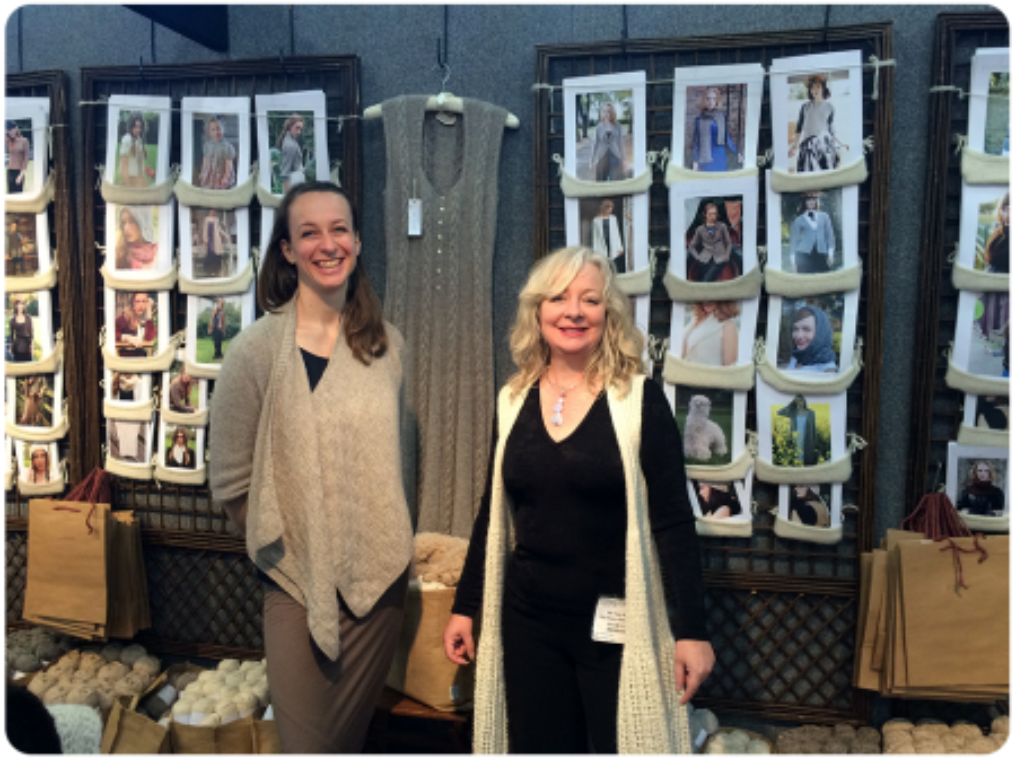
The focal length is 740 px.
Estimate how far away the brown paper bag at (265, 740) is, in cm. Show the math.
Opposite edges: (267, 720), (267, 756)
Real span ≈ 10.9 cm
Apparent span = 756 − 720 = 36 px
Depth = focal length × real span ÷ apparent span = 740 × 10.9 ÷ 36 = 224.1 cm
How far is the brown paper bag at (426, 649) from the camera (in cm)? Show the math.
Opposite edges: (436, 588), (436, 709)
Real span ≈ 35.2 cm
Apparent span = 709 − 588 = 121 px
Depth = focal length × real span ÷ apparent span = 740 × 35.2 ÷ 121 = 215.3 cm
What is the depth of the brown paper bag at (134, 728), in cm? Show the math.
Opposite edges: (103, 730), (168, 730)
Real span ≈ 20.0 cm
Apparent span = 168 − 103 = 65 px
Depth = focal length × real span ÷ apparent span = 740 × 20.0 ÷ 65 = 227.7 cm
